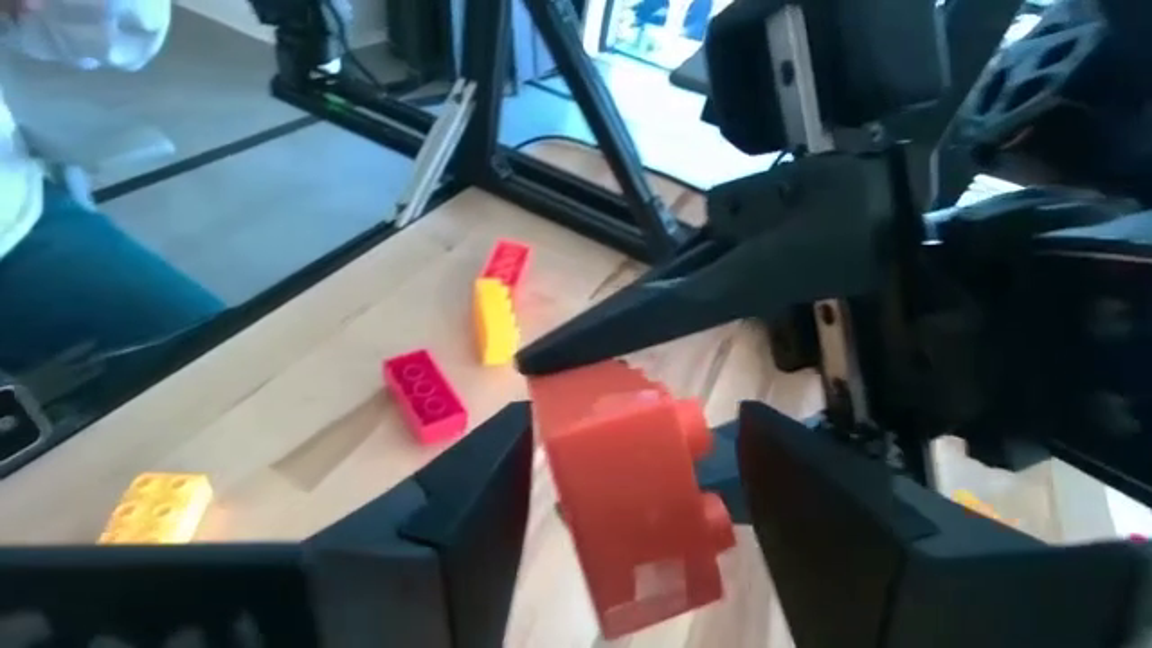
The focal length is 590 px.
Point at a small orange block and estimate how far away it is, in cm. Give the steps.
Pixel: (625, 438)
Edges: (564, 511), (694, 468)
Span in pixels = √((694 - 564)² + (511 - 468)²) = 137 px
True span ≈ 2.3 cm
Depth = focal length · true span / span in pixels = 590 · 2.3 / 137 = 9.9 cm
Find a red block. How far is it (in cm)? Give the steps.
Pixel: (434, 411)
Edges: (401, 410), (448, 382)
Span in pixels = √((448 - 401)² + (410 - 382)²) = 55 px
True span ≈ 3.5 cm
Depth = focal length · true span / span in pixels = 590 · 3.5 / 55 = 37.5 cm
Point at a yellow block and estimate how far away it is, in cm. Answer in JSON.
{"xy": [166, 501], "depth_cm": 29.8}
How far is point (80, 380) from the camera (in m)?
0.34
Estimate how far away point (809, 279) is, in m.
0.14
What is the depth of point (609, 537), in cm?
9.9
